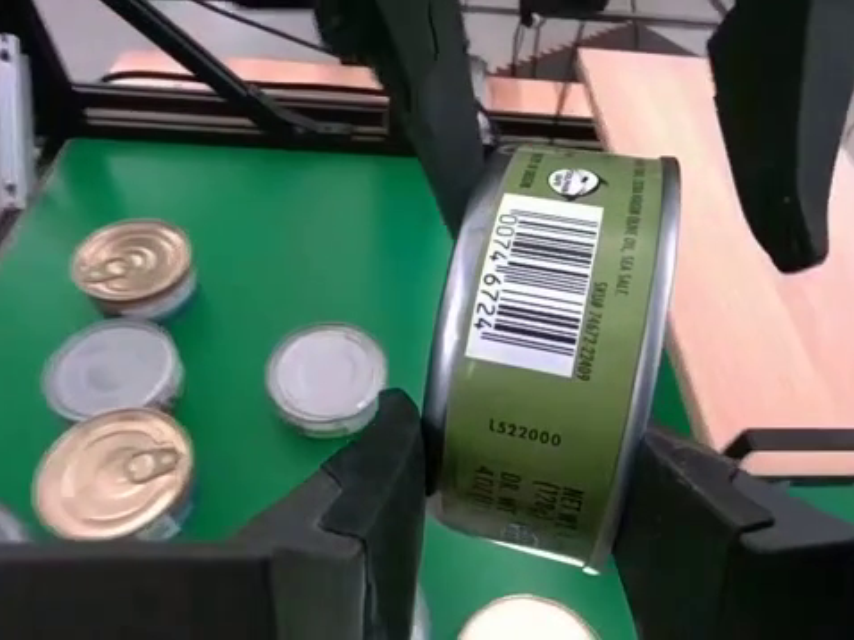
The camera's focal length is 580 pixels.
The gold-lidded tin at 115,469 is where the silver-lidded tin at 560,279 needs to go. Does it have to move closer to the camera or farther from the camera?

farther

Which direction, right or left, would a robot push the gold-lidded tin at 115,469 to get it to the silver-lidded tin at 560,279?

right

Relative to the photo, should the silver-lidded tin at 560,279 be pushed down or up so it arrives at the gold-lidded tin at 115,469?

down

